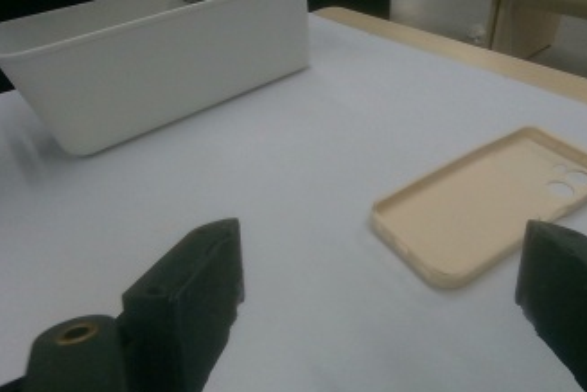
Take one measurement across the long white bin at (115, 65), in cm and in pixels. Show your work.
Actual size ≈ 25.5 cm
Edges: (23, 93), (306, 27)
Apparent size = sqrt((306 - 23)^2 + (93 - 27)^2) = 291 px
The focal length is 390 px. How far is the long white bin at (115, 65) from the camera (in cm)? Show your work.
Distance = focal length * actual size / apparent size = 390 * 25.5 / 291 = 34.2 cm
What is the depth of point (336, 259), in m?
0.244
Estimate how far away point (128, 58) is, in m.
0.319
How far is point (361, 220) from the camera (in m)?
0.267
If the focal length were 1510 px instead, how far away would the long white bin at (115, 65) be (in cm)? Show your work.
Distance = focal length * actual size / apparent size = 1510 * 25.5 / 291 = 132.3 cm
